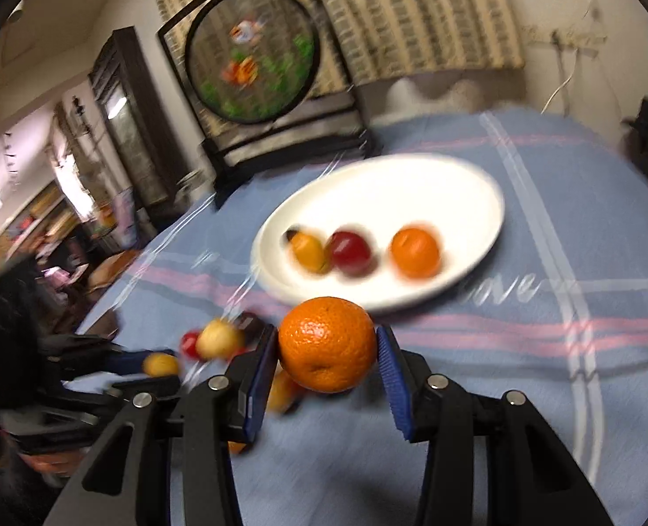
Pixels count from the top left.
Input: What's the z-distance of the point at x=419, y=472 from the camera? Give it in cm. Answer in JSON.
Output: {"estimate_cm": 10.7}
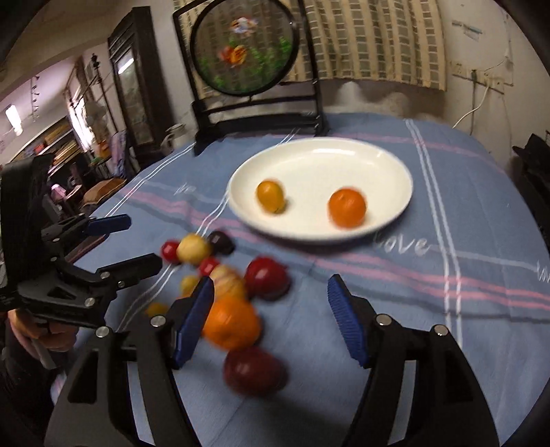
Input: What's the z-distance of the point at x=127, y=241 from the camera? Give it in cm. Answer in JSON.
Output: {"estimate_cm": 30.4}
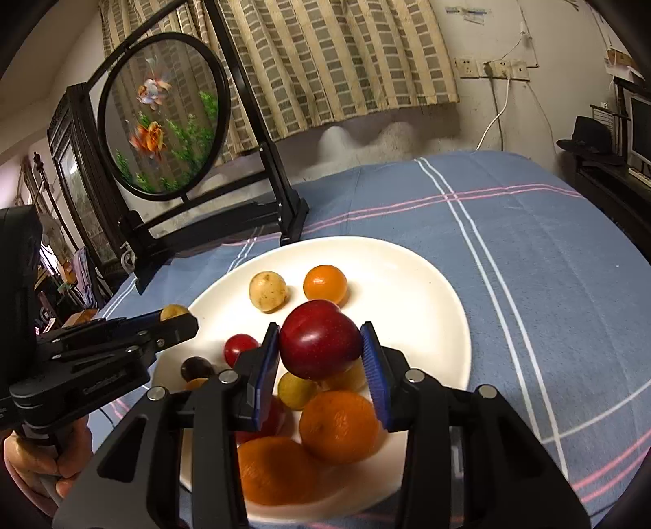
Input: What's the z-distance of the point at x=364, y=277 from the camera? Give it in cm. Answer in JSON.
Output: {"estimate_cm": 22.5}
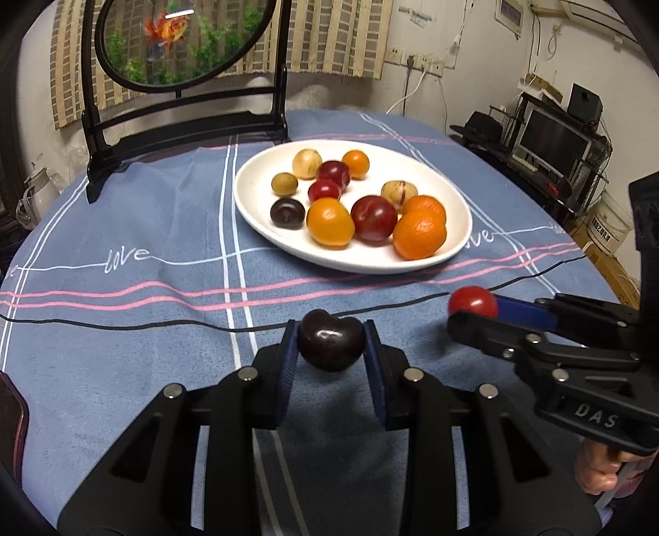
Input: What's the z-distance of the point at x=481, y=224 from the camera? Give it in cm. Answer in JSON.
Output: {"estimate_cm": 27.8}
